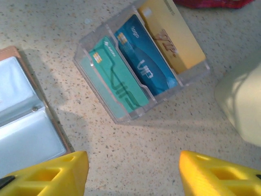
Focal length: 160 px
Quick one: lateral offset from the jaws to the opened card holder at [24, 123]? (Unit: cm) No need to be exact. Leave out the unit. Use signs: + is right.
-13
Report the distance the opened card holder at [24, 123] lies ahead of the fingertips along the gripper's heading. (Unit: cm) No need to be exact. Leave out the unit.
9
